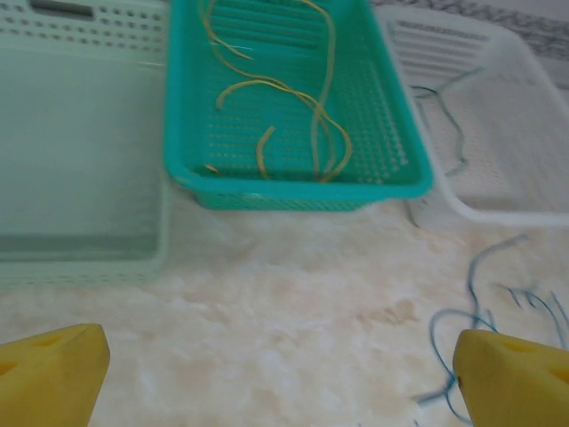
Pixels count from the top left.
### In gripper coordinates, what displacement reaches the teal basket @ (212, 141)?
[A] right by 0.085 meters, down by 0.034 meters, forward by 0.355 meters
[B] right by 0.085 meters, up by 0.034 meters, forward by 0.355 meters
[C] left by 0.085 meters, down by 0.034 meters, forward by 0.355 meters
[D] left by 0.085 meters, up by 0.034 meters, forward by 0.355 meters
C

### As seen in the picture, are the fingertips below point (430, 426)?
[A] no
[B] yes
A

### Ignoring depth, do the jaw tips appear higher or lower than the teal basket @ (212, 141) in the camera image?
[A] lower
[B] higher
A

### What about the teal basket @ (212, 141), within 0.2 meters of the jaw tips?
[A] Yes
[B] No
B

